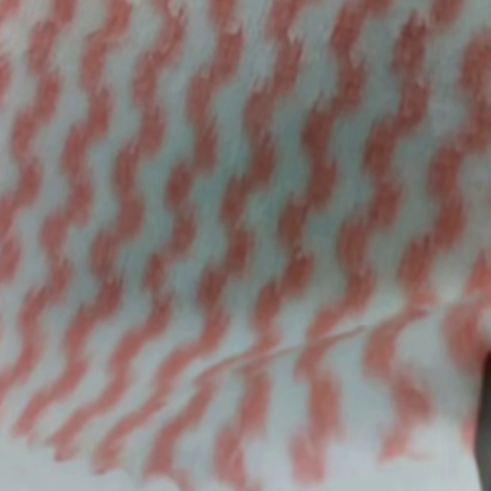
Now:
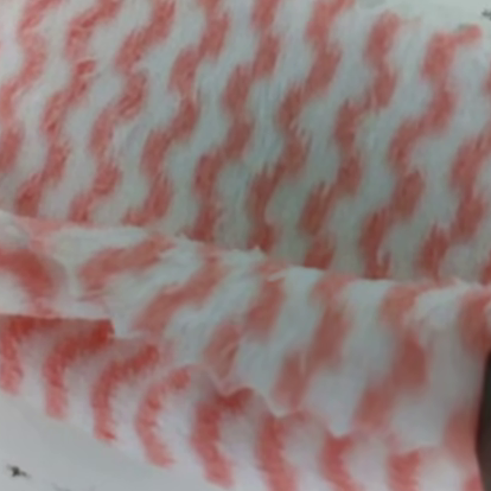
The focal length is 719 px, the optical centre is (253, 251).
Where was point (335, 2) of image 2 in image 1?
out of view
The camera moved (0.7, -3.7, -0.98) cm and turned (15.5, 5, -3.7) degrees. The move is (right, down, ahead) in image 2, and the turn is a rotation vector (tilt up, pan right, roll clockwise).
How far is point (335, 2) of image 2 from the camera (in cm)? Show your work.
In image 1: out of view, so can't triangulate
Depth by eye ~ 17.4 cm
